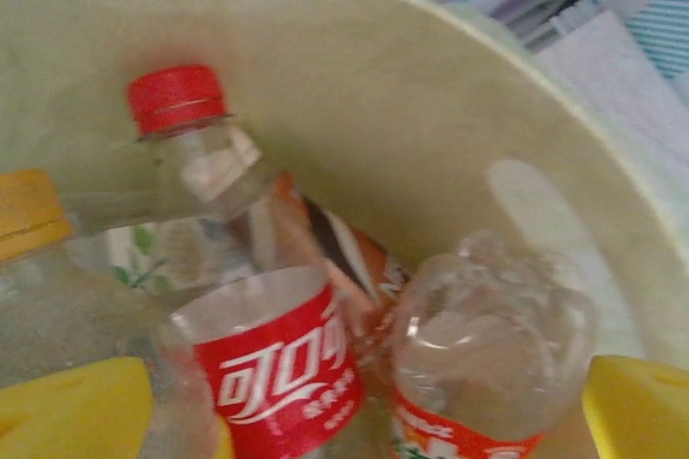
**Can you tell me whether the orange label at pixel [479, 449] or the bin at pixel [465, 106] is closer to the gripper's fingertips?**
The orange label.

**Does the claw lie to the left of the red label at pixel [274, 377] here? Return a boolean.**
False

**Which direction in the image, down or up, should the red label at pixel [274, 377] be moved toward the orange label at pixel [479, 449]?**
Down.

